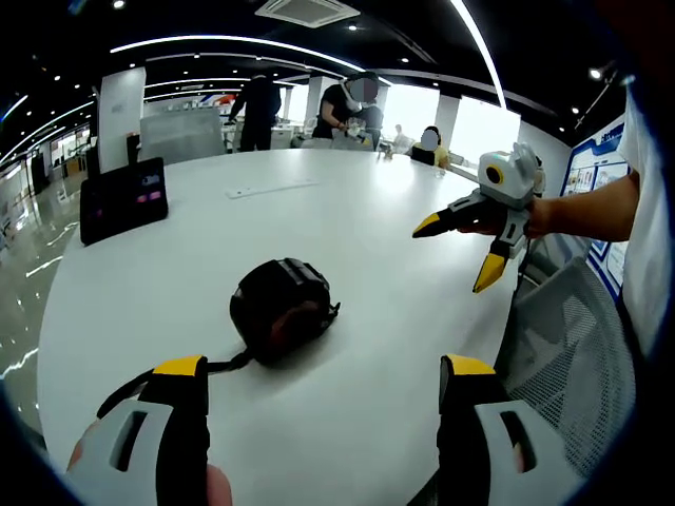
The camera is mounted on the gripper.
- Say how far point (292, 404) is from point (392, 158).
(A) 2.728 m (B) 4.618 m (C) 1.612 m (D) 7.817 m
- C
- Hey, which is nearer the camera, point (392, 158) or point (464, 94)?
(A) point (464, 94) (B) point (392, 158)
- B
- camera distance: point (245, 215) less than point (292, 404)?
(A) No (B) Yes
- A
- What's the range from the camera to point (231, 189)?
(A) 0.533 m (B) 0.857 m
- A
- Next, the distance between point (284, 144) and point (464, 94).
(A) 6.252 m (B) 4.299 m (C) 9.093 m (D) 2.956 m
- B
